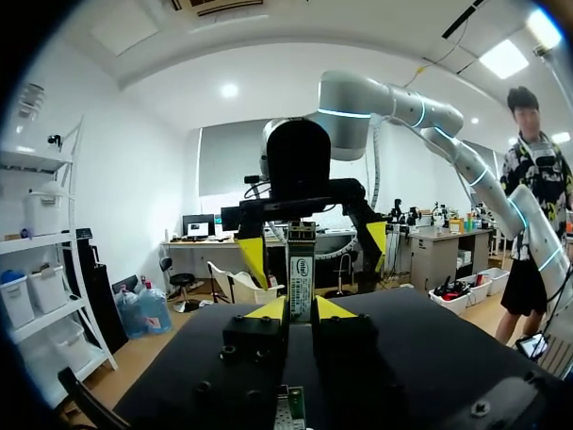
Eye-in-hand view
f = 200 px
how far the spot at (415,184) from the optical module at (299,272)
(Unit: metres)
=> 3.36
closest to cam between the optical module at (299,272) and the spot at (415,184)?
=> optical module at (299,272)
What's the camera depth reading for the spot at (305,70) in metres?
=> 1.79
Quick check: how far is the spot at (399,71) from the spot at (305,70) in metres?
=> 1.09
From the camera's point of view, which is nearer: the spot at (356,71) or the spot at (395,184)?
=> spot at (356,71)
How far is the spot at (399,71) from me, looking through this camera in metres?
=> 1.55
how far is it the spot at (154,239) to the spot at (193,253)
(Unit: metres)
=> 0.83
Depth reading at the spot at (154,239) in metres?
=> 2.17
